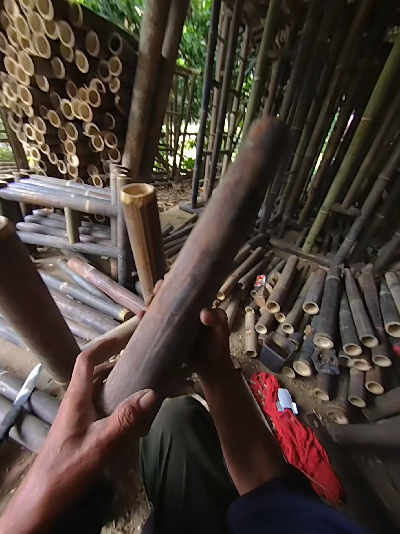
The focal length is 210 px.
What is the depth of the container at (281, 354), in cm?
95.4
